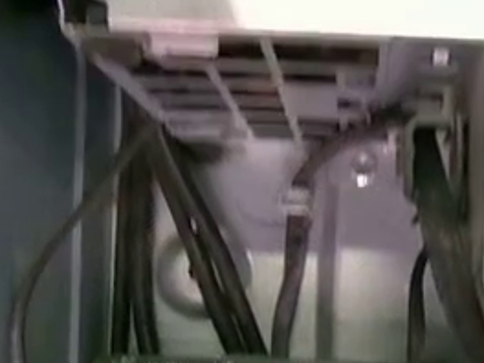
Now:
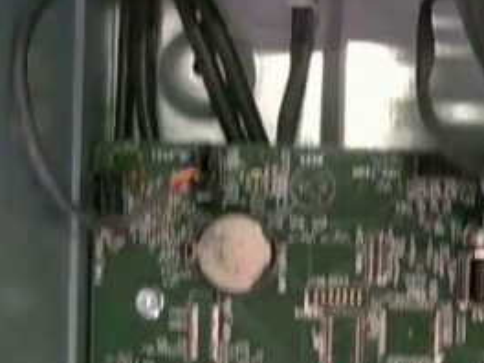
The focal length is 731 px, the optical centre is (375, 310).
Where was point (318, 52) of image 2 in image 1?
[312, 254]
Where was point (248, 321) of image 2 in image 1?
out of view
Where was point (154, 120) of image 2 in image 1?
[151, 322]
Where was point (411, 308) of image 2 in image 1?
out of view
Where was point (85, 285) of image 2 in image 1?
out of view
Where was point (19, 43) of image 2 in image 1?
[16, 312]
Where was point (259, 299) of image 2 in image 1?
out of view
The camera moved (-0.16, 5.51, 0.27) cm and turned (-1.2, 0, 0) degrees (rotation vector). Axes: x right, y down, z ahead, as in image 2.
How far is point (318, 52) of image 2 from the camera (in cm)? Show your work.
Same point in image 1: (312, 254)
Lens distortion: small
Without the rotation = (312, 254) rotated by (1.2, 0, 0) degrees = (312, 239)
Shift in y = 239 - 52 = 187 px
Pixels from centre = 239 - 310 = -71 px
Depth = (focal length * move down - pixels from centre * move ahead) / shift = (731 * 5.51 - (-71) * 0.27) / 187 = (4027.81 - (-19.17)) / 187 = 4046.98 / 187 = 21.6 cm
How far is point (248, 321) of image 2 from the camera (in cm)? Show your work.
Same point in image 1: out of view, so can't triangulate
Depth by eye ≈ 20.1 cm
